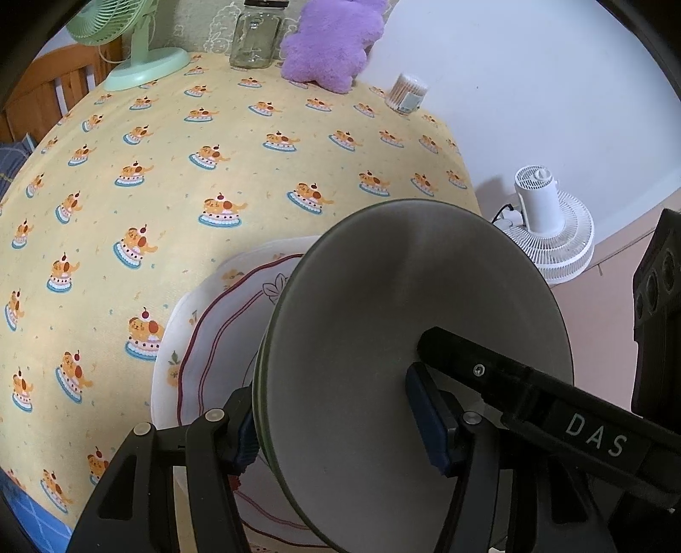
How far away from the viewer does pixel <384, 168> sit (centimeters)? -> 28.8 centimeters.
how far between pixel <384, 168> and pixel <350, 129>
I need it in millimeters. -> 77 millimeters.
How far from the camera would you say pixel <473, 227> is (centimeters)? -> 9.3 centimeters.
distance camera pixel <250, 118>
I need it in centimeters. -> 24.6 centimeters.
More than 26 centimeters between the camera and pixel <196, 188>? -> No.
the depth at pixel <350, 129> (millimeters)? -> 296 millimeters.
